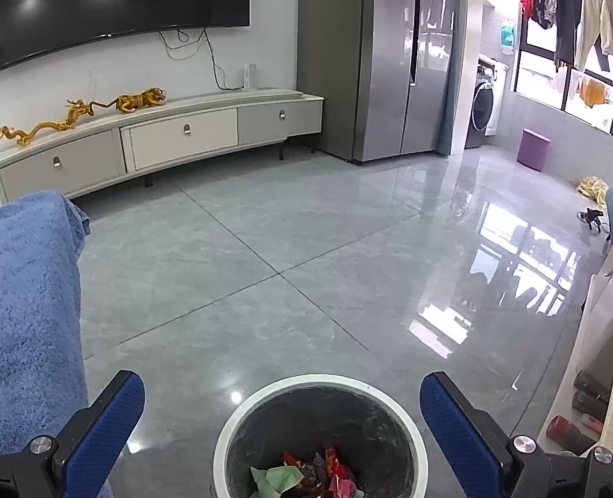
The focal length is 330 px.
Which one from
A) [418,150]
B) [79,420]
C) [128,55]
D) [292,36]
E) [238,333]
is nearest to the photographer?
[79,420]

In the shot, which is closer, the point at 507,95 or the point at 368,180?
the point at 368,180

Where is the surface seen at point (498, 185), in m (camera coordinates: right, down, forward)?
(1.361, -0.476, 2.035)

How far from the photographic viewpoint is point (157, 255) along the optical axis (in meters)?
1.06

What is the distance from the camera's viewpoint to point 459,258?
3.838 feet

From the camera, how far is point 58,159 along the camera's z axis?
1.08 m

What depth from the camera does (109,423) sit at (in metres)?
0.07

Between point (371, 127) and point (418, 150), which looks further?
point (418, 150)

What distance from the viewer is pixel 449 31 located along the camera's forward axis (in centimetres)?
180.3

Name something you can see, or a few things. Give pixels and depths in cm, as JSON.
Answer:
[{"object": "tall fridge", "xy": [376, 29], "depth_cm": 144.7}, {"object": "low TV cabinet", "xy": [158, 143], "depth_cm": 138.6}]

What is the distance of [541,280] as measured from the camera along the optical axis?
3.597 ft

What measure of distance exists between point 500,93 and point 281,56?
2458 mm

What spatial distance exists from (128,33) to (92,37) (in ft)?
0.60

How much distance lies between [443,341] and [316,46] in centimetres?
179.0

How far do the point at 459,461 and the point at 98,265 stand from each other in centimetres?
118.1

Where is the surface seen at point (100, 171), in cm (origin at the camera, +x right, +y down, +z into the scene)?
(-91.0, -37.2, 125.0)

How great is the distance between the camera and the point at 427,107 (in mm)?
2029

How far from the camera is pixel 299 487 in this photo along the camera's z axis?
38.4 cm
